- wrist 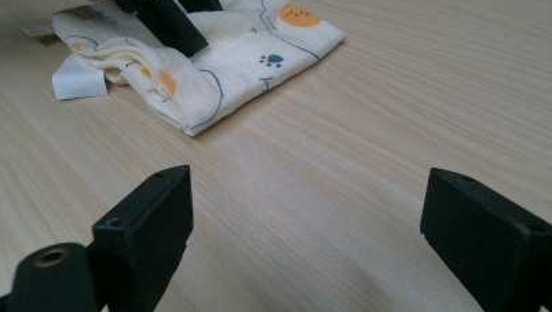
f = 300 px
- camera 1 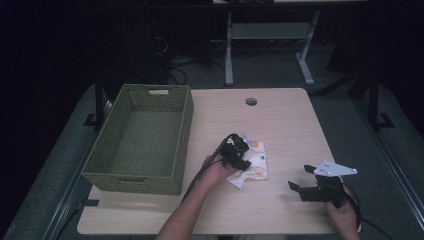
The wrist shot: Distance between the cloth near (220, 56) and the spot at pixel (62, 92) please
About 10.1 cm

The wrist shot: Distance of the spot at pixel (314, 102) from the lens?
About 18.7 cm

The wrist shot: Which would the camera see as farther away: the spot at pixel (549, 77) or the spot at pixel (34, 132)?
The spot at pixel (549, 77)

